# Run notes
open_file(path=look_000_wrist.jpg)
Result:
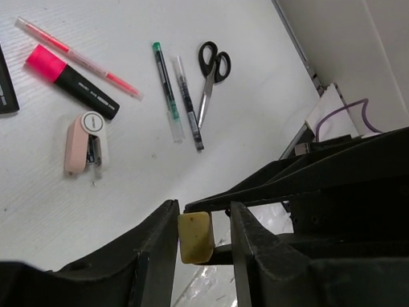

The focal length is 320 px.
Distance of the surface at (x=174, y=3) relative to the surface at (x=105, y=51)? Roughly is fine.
6 inches
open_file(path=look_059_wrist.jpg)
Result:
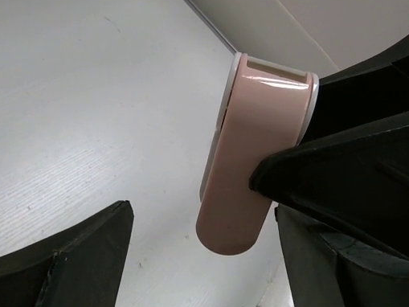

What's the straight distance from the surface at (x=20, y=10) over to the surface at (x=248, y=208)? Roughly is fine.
24 inches
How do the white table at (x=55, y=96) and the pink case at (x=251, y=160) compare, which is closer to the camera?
the pink case
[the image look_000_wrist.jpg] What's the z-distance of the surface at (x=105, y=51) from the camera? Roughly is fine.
16 inches
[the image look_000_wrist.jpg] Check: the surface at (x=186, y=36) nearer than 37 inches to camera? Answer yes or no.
yes
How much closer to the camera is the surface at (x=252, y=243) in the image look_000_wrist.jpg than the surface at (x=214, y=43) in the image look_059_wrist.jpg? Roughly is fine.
28 inches
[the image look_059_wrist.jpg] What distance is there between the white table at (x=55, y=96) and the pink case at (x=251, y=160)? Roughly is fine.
19 inches
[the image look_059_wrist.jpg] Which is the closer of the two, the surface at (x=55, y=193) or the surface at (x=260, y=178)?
the surface at (x=260, y=178)
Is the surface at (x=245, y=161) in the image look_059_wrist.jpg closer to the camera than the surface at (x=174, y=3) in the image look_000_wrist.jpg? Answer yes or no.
yes
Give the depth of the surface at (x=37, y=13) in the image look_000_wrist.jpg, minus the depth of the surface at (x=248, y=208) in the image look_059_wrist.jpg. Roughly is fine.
10 inches
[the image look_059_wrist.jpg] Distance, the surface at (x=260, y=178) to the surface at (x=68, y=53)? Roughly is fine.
22 inches
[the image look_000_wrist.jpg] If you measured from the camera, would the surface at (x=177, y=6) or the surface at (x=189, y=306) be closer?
the surface at (x=189, y=306)
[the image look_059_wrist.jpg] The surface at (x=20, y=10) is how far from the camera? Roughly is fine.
22 inches
